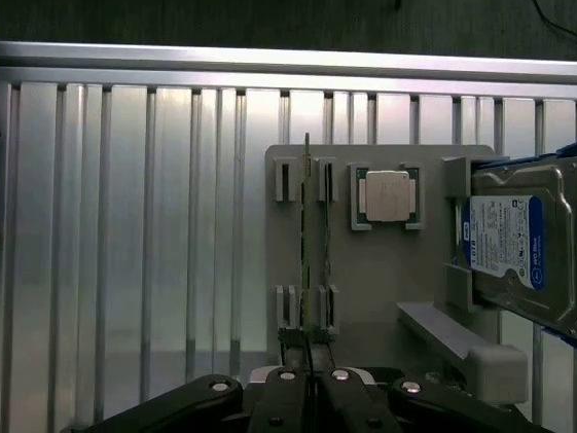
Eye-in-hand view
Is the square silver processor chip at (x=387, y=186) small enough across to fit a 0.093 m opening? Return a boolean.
True
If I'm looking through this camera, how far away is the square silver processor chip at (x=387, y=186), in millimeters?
347
